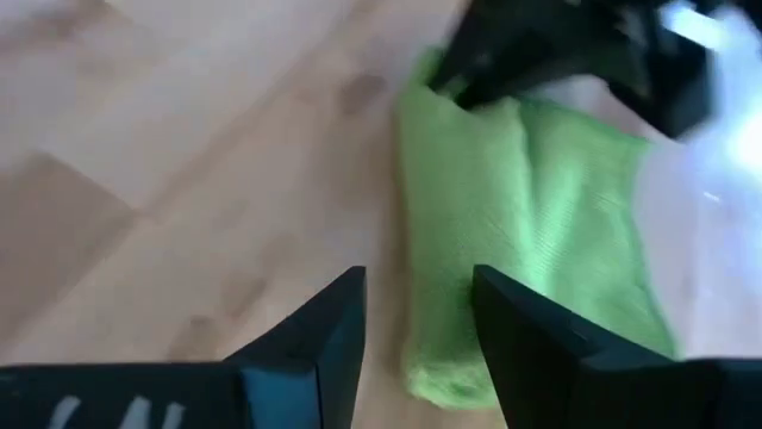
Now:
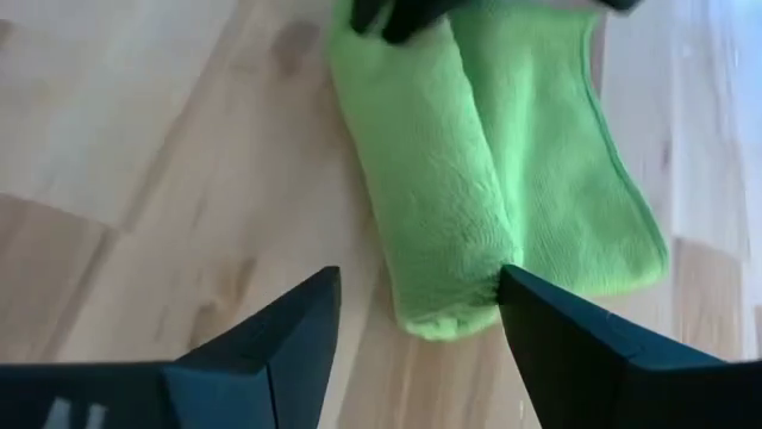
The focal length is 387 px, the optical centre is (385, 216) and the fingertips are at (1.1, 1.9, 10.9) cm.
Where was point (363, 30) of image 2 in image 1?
[438, 89]
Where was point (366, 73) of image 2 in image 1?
[434, 125]
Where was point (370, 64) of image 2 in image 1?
[440, 119]
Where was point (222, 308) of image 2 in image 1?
[219, 326]
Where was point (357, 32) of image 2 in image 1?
[432, 89]
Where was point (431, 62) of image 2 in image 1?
[497, 134]
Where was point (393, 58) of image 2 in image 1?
[461, 120]
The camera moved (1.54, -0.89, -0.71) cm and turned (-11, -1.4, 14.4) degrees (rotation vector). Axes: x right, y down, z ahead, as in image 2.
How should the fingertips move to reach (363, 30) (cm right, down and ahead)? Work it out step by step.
In image 1: (438, 89)
Lens distortion: small
With the camera's turn undone = (438, 89) rotated by (11, 1.4, -14.4) degrees = (407, -11)
Shift in x = 407 - 363 = 44 px
Pixels from centre = 407 - 385 = 22 px
Depth = (focal length * move right - pixels from centre * move ahead) / shift = (387 * 1.54 - 22 * (-0.71)) / 44 = (595.98 - (-15.62)) / 44 = 611.6 / 44 = 13.9 cm
Right of the camera = (x - centre x) * depth / focal length = (363 - 385) * 13.9 / 387 = -0.8 cm
Down from the camera = (y - centre y) * depth / focal length = (30 - 216) * 13.9 / 387 = -6.7 cm
Offset = (right, down, depth) - fingertips = (-0.8, -6.7, 13.9) - (1.1, 1.9, 10.9) = (-1.9, -8.6, 3.0) cm
Between the fingers? no
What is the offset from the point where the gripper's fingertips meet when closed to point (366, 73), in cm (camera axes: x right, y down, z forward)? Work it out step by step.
In image 1: (434, 125)
Lens distortion: small
With the camera's turn undone = (434, 125) rotated by (11, 1.4, -14.4) degrees = (412, 31)
Shift in x = 412 - 366 = 46 px
Pixels from centre = 412 - 385 = 27 px
Depth = (focal length * move right - pixels from centre * move ahead) / shift = (387 * 1.54 - 27 * (-0.71)) / 46 = (595.98 - (-19.17)) / 46 = 615.15 / 46 = 13.4 cm
Right of the camera = (x - centre x) * depth / focal length = (366 - 385) * 13.4 / 387 = -0.7 cm
Down from the camera = (y - centre y) * depth / focal length = (73 - 216) * 13.4 / 387 = -5.0 cm
Offset = (right, down, depth) - fingertips = (-0.7, -5.0, 13.4) - (1.1, 1.9, 10.9) = (-1.8, -6.9, 2.5) cm
Between the fingers? no
